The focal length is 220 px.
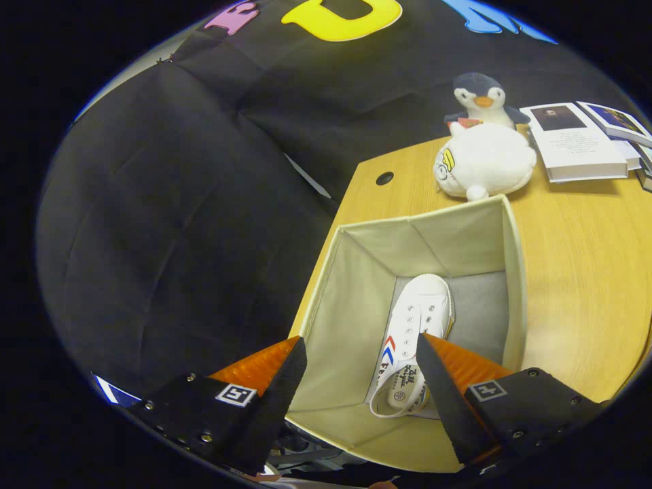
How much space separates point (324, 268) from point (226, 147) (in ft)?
2.440

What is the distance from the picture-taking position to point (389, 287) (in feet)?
1.114

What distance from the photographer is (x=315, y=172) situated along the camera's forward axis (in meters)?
0.982

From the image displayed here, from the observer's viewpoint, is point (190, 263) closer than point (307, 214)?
Yes

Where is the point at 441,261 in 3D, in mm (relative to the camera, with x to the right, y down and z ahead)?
(152, 26, 265)

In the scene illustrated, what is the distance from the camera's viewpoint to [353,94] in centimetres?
55.9

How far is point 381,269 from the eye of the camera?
0.329 meters

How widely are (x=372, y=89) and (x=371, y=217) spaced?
1.571 ft

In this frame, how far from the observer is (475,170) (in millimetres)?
280

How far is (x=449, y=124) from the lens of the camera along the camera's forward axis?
37.0 cm

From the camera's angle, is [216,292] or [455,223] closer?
[455,223]

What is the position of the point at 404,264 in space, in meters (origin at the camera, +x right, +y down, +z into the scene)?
(0.114, 0.033, 0.309)

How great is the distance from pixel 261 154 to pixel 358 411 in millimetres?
947

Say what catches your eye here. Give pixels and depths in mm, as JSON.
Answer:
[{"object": "open box", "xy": [340, 299], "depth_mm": 264}]

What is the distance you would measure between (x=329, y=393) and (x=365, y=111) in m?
0.829

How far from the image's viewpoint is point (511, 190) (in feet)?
0.852

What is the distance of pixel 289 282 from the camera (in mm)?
914

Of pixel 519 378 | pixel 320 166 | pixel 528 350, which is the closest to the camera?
pixel 519 378
